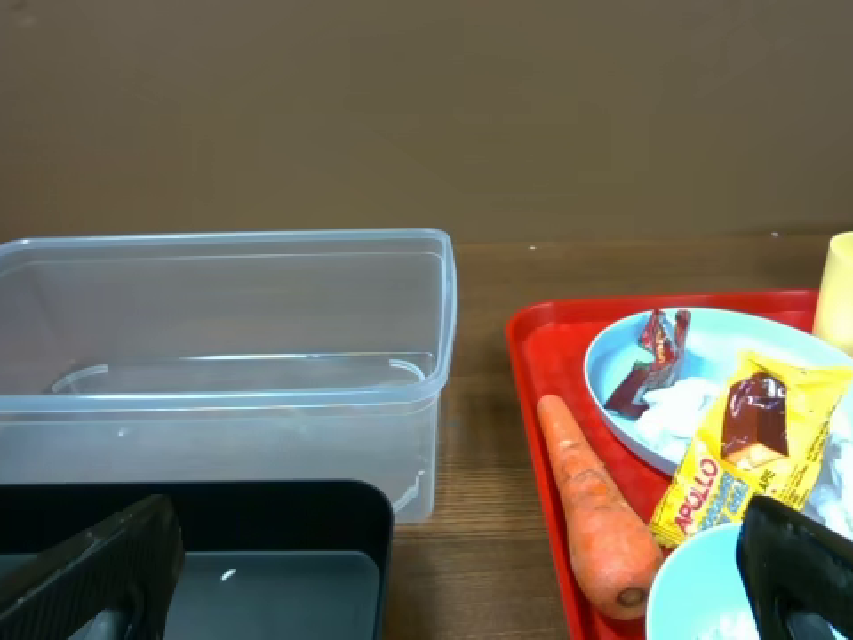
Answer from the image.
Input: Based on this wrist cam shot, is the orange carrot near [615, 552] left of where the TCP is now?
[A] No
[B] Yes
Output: [A] No
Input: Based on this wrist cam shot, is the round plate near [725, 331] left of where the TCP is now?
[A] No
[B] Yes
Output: [A] No
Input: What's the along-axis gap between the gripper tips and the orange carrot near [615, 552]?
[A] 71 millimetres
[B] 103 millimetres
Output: [B] 103 millimetres
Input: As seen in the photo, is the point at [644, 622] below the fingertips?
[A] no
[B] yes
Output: [B] yes
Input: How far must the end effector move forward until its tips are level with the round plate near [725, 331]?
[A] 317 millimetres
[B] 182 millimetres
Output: [A] 317 millimetres
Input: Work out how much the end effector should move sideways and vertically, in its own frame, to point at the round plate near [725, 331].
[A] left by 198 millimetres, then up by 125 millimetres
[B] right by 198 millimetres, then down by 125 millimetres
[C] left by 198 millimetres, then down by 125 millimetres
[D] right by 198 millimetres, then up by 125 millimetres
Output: [B] right by 198 millimetres, then down by 125 millimetres
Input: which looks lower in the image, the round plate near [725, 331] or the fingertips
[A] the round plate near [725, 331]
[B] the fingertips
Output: [B] the fingertips
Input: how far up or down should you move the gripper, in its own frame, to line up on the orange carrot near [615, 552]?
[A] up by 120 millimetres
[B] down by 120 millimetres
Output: [B] down by 120 millimetres
